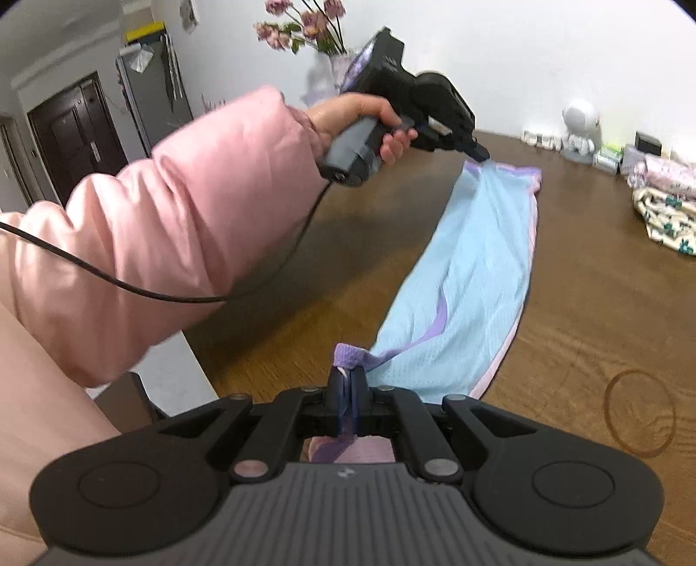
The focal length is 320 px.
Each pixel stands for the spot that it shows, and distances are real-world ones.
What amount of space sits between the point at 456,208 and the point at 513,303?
184mm

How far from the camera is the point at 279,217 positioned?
274mm

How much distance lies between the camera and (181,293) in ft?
0.76

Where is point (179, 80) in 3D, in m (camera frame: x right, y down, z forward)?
(-1.483, -1.869, 2.075)

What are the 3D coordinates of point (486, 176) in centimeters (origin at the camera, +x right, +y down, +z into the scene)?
(21.6, -18.3, 44.8)

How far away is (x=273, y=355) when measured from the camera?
278mm

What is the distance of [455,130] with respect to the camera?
0.32 meters

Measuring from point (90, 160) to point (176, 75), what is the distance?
168.9 cm

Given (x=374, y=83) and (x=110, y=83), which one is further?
(x=110, y=83)

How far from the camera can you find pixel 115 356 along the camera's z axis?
20.9 cm

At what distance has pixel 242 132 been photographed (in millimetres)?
230

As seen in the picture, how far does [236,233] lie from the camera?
251mm

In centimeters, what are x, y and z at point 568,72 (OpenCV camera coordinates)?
(47.2, -47.4, 44.6)

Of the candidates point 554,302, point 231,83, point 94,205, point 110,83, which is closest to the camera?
point 94,205

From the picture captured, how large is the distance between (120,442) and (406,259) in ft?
1.05

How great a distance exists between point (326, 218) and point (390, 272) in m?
0.16

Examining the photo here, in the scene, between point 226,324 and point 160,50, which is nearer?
point 226,324

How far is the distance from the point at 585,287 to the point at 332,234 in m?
0.31

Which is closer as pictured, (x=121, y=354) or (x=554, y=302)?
(x=121, y=354)

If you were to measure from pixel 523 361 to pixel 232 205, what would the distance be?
0.26 metres

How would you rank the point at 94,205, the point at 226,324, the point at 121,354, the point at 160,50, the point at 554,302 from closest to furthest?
the point at 94,205 < the point at 121,354 < the point at 554,302 < the point at 226,324 < the point at 160,50

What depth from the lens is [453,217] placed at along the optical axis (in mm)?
373

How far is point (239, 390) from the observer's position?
0.839ft
